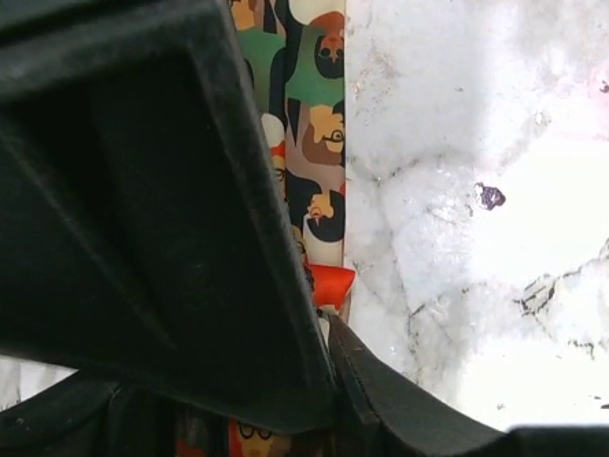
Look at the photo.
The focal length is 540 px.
[INFO] the spot at pixel 430,56 camera distance: 172 mm
[INFO] the spot at pixel 376,349 vs the spot at pixel 144,158 nearer: the spot at pixel 144,158
[INFO] the spot at pixel 502,3 distance from lens: 175 mm
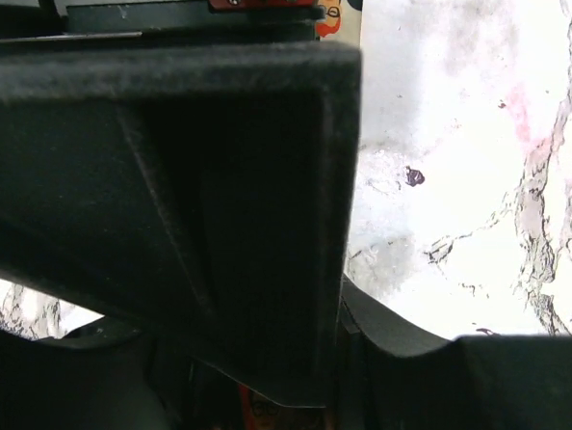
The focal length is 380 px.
[INFO] the spot at pixel 568,164 camera distance: 162 mm
[INFO] the spot at pixel 497,379 vs the spot at pixel 371,213 nearer: the spot at pixel 497,379
[INFO] the spot at pixel 132,275 distance from lens: 60 mm
